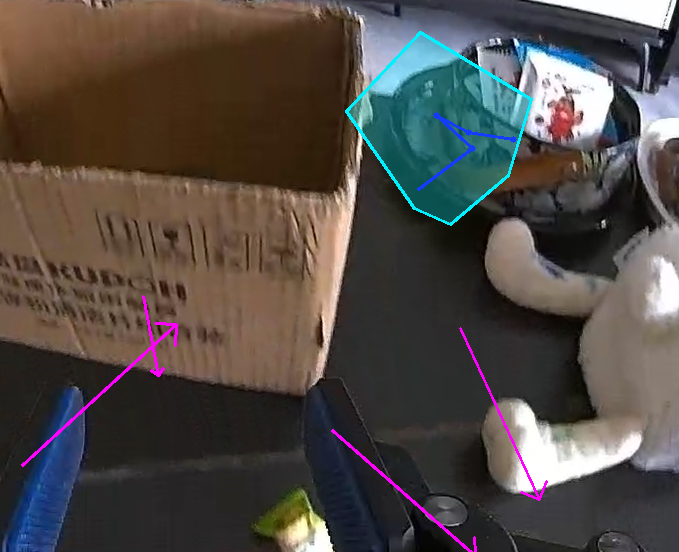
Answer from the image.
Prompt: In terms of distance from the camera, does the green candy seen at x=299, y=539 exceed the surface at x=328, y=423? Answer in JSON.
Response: {"estimate": true}

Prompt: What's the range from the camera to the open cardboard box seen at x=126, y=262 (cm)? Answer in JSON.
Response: {"estimate_cm": 24.4}

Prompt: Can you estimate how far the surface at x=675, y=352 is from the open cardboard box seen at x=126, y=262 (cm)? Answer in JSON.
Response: {"estimate_cm": 27.0}

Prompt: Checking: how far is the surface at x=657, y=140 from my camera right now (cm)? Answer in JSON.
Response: {"estimate_cm": 49.3}

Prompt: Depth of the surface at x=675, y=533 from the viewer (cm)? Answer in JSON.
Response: {"estimate_cm": 29.4}

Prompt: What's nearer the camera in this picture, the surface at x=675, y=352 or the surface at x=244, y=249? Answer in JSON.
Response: {"estimate": "surface at x=244, y=249"}

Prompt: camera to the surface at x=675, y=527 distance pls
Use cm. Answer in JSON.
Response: {"estimate_cm": 29.6}

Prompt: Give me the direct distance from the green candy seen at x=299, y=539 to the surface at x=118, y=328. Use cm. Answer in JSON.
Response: {"estimate_cm": 13.8}

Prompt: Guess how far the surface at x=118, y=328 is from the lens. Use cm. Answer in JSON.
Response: {"estimate_cm": 29.1}

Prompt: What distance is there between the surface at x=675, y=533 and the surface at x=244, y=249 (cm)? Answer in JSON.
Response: {"estimate_cm": 29.4}

